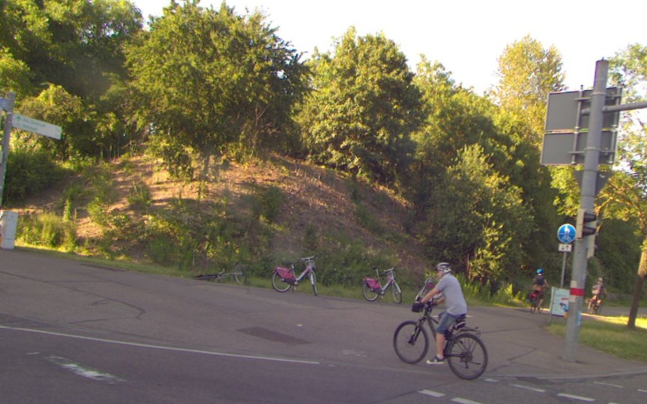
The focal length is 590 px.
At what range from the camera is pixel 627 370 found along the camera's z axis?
38.9ft

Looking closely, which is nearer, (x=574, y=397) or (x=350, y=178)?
(x=574, y=397)

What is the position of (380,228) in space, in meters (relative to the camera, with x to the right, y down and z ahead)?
(2.87, 1.30, 29.23)

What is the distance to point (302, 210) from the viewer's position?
27.2 meters

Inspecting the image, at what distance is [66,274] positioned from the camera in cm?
1452

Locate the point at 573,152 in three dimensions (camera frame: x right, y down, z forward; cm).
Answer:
(552, -104, 1276)

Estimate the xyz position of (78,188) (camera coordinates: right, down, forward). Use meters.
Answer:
(-10.37, -0.49, 25.68)

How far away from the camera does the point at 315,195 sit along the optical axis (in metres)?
29.3

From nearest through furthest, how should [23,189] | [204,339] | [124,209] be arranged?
[204,339] → [124,209] → [23,189]

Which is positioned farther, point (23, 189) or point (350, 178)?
point (350, 178)

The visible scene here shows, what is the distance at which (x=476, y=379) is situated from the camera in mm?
8635

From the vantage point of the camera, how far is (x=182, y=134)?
82.5 ft

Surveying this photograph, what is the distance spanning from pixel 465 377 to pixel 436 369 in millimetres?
681

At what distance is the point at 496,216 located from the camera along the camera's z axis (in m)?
28.2

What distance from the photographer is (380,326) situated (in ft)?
42.7

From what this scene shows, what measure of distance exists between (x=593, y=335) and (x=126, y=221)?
54.1 feet

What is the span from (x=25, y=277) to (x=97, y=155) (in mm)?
18067

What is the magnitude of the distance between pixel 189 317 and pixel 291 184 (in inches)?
735

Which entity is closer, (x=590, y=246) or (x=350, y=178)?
(x=590, y=246)

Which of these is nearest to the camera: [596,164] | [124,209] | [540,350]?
[596,164]

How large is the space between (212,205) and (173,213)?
69.1 inches

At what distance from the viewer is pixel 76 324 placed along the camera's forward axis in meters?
9.35

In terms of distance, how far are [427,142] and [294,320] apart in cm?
2963
